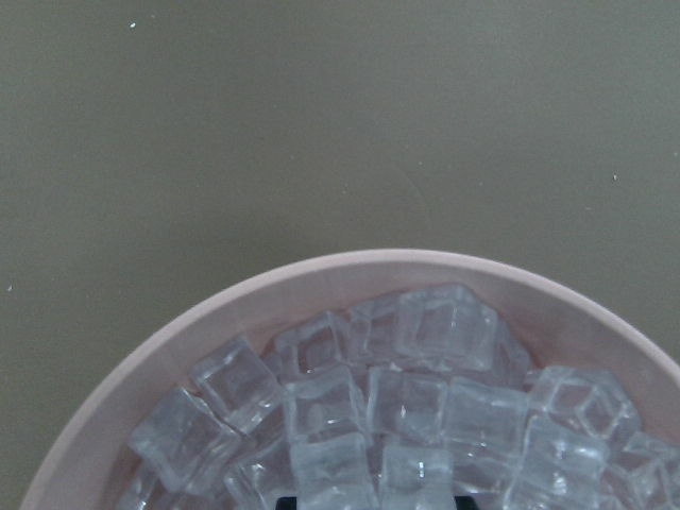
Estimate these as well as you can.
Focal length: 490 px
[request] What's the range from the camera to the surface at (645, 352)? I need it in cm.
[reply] 21.7 centimetres.
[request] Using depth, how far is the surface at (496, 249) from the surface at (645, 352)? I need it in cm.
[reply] 7.8 centimetres.
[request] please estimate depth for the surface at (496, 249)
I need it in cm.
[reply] 22.9 centimetres.
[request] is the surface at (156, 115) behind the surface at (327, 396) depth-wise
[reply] Yes.
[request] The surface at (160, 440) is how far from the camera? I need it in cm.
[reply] 15.4 centimetres.
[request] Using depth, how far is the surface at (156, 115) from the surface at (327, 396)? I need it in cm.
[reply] 16.1 centimetres.
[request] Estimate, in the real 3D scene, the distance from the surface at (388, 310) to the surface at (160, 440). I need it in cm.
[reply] 8.2 centimetres.
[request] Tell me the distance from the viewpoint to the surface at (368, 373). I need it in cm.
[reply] 15.8 centimetres.
